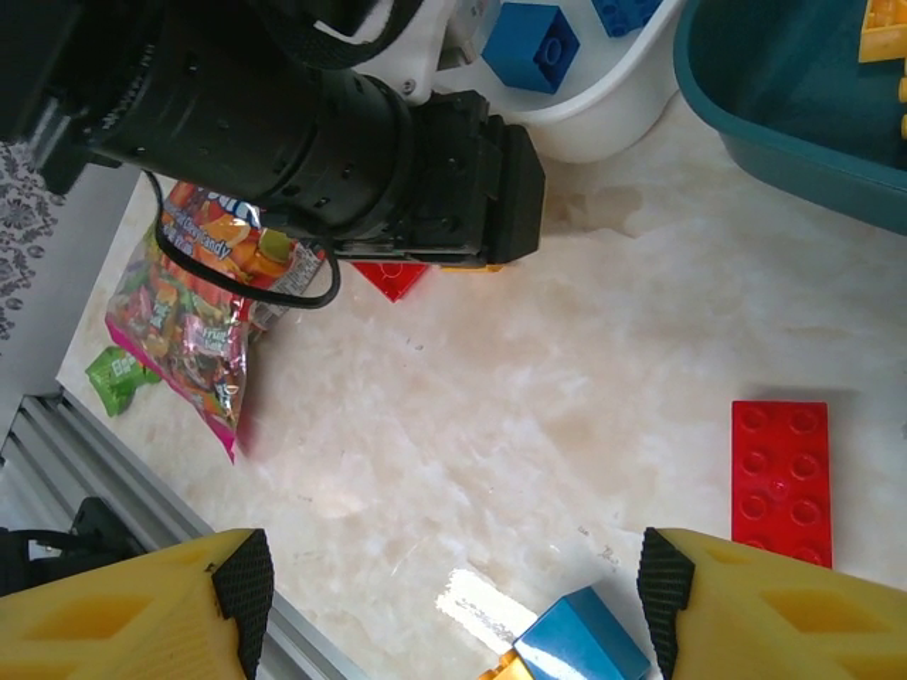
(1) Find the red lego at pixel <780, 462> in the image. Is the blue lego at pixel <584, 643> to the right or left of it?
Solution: left
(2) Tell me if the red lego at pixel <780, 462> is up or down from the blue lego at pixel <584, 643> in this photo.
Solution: up
